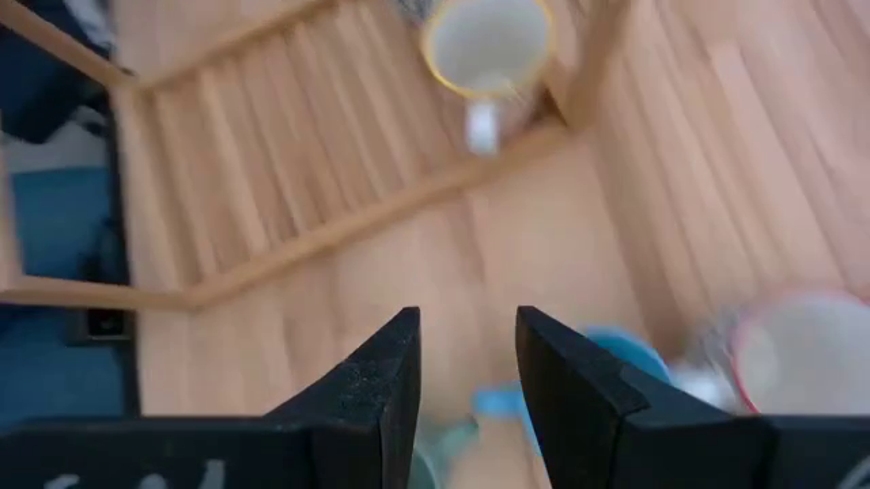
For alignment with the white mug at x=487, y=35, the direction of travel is right.
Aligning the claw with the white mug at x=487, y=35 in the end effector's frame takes 2.7 centimeters to the right and 8.5 centimeters up.
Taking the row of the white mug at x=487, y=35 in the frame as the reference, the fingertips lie below it.
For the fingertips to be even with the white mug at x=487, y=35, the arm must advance 23.1 centimeters.
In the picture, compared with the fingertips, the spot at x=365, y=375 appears lower.
